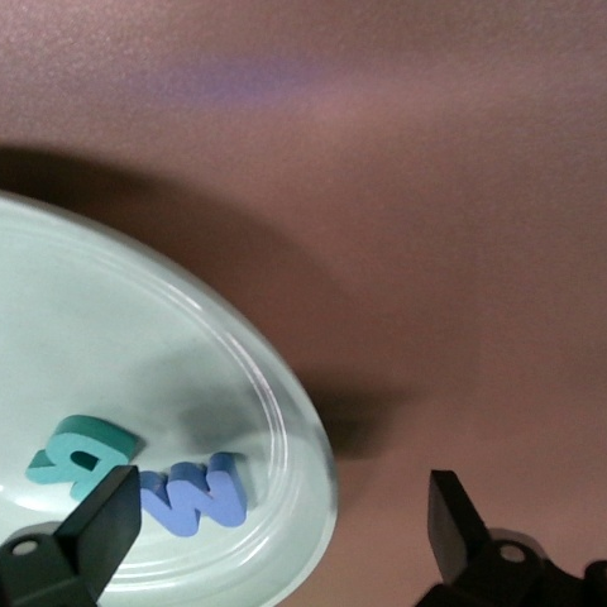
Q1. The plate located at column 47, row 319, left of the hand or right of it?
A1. left

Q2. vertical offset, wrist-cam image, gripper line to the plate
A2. 6.1 cm up

